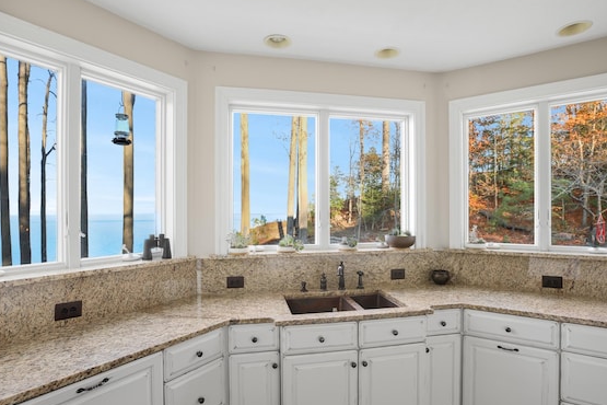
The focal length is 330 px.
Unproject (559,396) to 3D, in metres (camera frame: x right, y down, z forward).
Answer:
(1.58, 1.20, 2.01)

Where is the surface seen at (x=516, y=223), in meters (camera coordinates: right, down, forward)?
(1.87, 0.19, 2.87)

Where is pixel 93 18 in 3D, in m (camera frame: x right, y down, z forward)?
(-1.30, -1.14, 2.11)

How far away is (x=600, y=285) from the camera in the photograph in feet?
7.82

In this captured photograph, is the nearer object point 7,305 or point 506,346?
point 7,305

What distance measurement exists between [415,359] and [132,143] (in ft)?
8.13

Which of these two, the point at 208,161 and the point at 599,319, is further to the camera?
the point at 208,161

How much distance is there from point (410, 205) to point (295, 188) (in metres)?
1.11

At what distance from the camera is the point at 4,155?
1890 millimetres

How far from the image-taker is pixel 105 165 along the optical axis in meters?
2.31

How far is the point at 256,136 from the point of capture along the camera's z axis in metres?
2.96

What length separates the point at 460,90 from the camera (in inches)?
119

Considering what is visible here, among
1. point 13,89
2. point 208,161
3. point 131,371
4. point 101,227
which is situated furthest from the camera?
point 208,161

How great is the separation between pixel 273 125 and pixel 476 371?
2481 millimetres

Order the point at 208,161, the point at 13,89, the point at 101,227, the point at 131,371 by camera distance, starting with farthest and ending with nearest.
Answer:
the point at 208,161, the point at 101,227, the point at 13,89, the point at 131,371

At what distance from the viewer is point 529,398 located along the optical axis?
2.10m

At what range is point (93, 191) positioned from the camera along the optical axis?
2.24m

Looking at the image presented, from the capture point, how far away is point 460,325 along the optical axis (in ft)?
7.70

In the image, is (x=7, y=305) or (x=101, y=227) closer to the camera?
(x=7, y=305)

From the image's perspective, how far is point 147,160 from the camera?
8.36 ft

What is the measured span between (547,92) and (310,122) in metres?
1.95

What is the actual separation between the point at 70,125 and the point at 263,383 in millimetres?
1964

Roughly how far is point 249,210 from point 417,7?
1948mm
